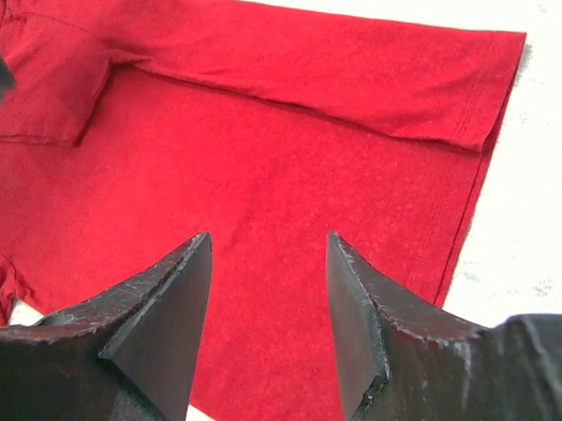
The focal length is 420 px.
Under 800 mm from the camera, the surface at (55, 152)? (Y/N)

Y

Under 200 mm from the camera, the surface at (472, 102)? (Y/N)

N

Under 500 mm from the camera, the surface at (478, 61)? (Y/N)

Y

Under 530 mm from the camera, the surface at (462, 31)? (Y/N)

Y

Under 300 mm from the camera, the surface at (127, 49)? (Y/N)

N

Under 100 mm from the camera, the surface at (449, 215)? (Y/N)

N

